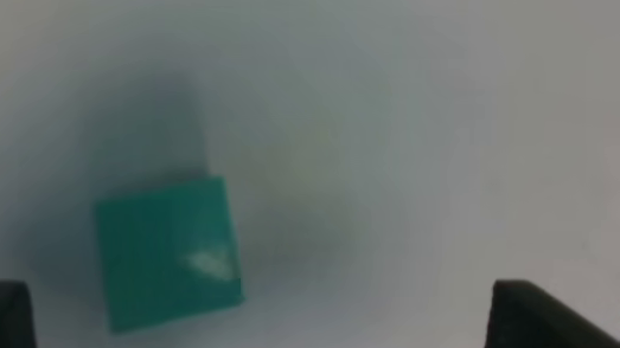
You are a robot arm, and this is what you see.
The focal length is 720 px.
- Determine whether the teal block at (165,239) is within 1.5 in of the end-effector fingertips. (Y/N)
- N
